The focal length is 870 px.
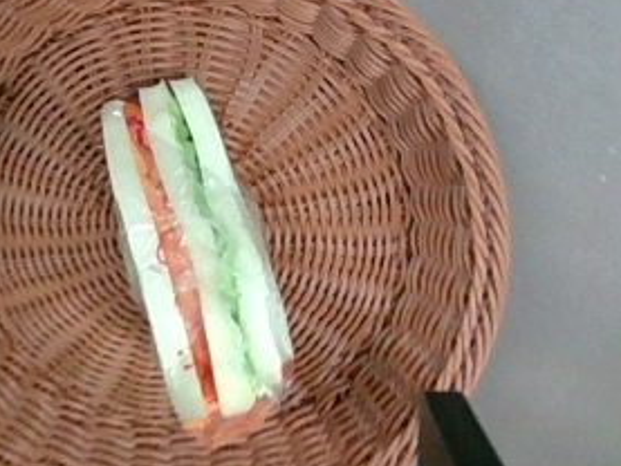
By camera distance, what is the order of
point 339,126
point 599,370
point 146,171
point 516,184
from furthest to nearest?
1. point 599,370
2. point 516,184
3. point 339,126
4. point 146,171

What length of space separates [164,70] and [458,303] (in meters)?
0.17

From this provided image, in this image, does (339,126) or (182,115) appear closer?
(182,115)

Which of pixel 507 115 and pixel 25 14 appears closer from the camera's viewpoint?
pixel 25 14

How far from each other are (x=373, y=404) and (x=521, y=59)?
17.9cm

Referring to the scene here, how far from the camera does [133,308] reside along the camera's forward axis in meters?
0.43

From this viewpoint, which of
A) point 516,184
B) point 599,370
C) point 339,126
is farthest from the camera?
point 599,370

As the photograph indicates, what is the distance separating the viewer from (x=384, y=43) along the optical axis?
14.06 inches

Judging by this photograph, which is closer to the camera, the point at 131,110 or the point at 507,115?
the point at 131,110

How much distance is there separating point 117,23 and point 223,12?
0.05 meters

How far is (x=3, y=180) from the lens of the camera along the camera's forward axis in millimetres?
416

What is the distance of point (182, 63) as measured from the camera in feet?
1.30

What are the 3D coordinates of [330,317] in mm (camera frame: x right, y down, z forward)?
(9, 40, 437)

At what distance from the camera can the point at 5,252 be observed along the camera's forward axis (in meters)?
0.43

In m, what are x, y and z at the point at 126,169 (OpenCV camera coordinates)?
(-0.078, -0.027, 0.364)

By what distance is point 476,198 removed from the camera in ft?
1.22

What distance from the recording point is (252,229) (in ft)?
1.18

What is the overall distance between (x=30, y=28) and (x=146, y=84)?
0.06 meters

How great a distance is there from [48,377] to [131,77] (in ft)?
0.54

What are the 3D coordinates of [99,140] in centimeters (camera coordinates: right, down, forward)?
(-10.0, -4.4, 40.3)

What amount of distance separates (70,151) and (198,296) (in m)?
0.12

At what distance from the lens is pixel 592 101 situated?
421mm

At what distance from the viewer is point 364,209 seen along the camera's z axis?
41.9 cm
